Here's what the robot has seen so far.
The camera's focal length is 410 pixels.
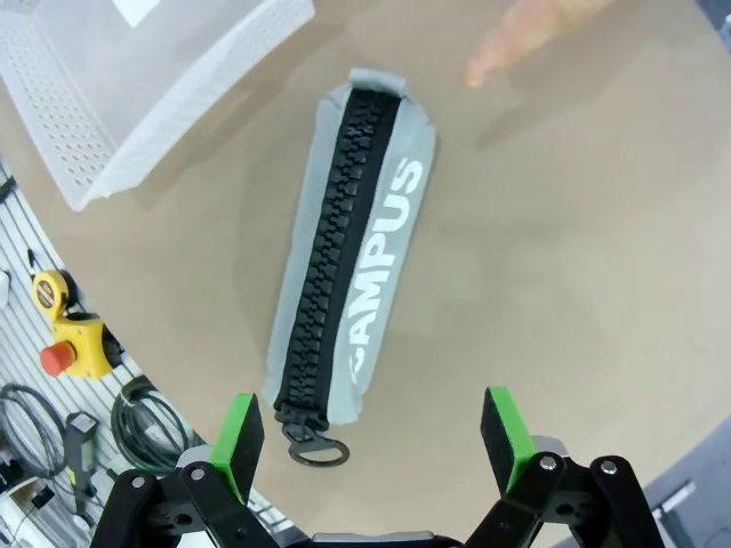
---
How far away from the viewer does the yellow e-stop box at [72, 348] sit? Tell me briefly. Roughly 42.3cm.
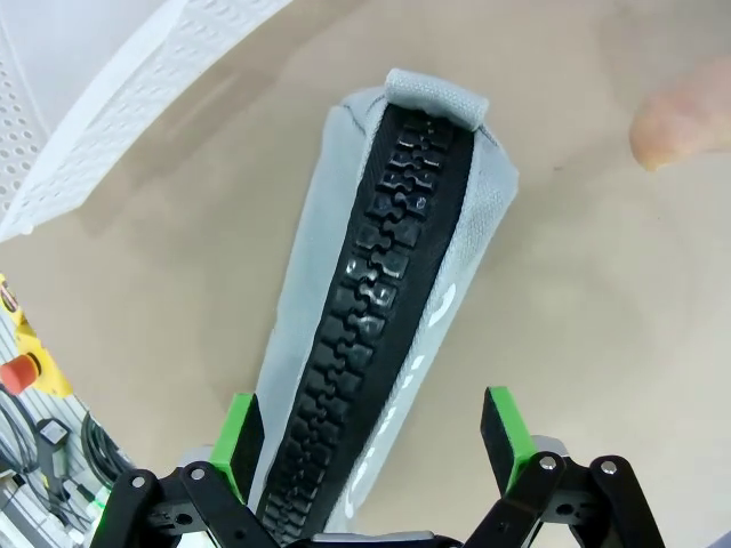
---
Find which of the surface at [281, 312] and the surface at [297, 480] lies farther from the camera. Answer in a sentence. The surface at [281, 312] is further.
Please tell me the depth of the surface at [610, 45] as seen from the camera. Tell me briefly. 14.6cm from the camera.
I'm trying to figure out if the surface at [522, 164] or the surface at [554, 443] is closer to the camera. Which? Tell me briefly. the surface at [554, 443]
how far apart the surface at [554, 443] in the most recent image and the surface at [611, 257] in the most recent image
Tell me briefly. Close to 10.6cm.
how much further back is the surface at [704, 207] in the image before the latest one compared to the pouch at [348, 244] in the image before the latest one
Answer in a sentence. The surface at [704, 207] in the image before the latest one sits 6.1cm further back.
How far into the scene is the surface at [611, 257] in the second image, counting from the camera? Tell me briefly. Close to 17.5cm.
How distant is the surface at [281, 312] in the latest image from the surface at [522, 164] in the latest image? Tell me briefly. Close to 13.4cm.
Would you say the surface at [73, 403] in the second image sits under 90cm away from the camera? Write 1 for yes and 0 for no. 1
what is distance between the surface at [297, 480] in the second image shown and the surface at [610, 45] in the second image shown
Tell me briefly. Somewhere around 22.1cm.
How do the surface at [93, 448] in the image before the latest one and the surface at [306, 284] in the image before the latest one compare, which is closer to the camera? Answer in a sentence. It's the surface at [306, 284] in the image before the latest one.
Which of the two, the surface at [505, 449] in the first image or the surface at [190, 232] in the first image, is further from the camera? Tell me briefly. the surface at [190, 232] in the first image
